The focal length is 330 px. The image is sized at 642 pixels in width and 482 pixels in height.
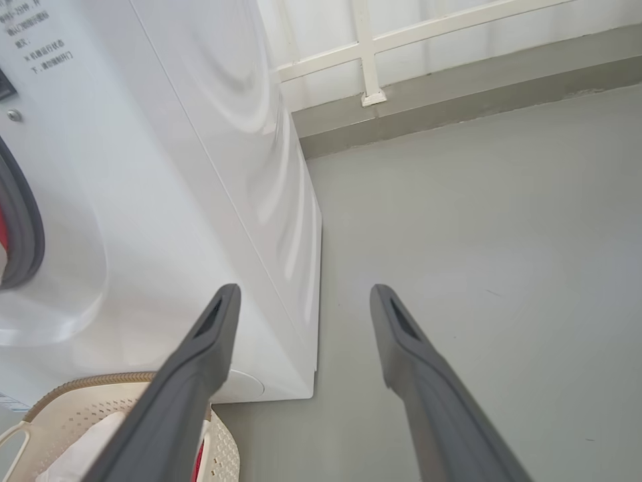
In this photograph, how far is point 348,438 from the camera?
1.399 ft

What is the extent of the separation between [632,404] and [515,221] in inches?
14.21

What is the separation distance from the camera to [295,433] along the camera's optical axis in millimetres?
446

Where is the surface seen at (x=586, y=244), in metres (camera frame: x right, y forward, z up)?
(0.449, 0.580, -0.007)

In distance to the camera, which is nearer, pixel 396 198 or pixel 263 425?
pixel 263 425

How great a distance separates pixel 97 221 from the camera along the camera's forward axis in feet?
0.839

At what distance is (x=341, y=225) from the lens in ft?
2.589

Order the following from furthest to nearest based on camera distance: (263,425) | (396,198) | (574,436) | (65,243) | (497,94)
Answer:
(497,94) → (396,198) → (263,425) → (574,436) → (65,243)

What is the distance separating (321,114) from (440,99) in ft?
1.223

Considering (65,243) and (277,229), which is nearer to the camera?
(65,243)

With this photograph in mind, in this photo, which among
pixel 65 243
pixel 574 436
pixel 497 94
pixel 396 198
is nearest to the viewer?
pixel 65 243

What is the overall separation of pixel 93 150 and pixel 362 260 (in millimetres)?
536

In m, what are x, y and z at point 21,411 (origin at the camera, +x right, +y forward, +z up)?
(-0.585, 0.549, -0.330)

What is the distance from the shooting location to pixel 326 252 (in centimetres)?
72.8

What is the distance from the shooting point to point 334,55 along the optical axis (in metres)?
1.051

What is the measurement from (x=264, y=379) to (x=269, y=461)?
121 mm

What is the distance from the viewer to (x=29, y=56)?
0.178 meters

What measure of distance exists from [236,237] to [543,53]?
1236 mm

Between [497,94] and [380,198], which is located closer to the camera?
[380,198]

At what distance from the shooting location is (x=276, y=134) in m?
0.522

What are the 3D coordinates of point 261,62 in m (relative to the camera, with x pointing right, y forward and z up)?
(-0.093, 0.518, 0.274)

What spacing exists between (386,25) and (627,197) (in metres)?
0.797

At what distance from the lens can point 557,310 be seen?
50.2cm
